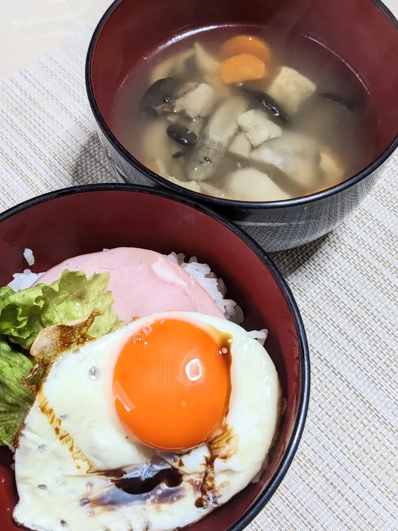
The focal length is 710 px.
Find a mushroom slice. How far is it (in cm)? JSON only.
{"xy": [158, 95], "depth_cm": 30.4}
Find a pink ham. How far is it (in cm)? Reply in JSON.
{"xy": [141, 282], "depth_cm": 24.7}
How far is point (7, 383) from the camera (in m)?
0.229
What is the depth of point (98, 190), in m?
0.245
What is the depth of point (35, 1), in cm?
34.7
